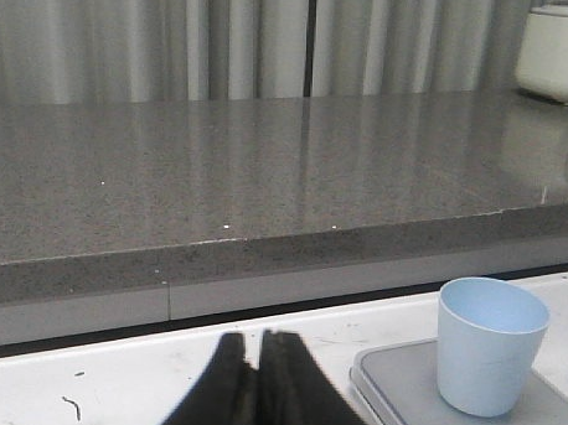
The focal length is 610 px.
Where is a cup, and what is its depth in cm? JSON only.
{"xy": [481, 330], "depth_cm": 40.9}
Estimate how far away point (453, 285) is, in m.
0.461
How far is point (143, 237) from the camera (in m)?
0.588
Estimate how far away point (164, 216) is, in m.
0.637
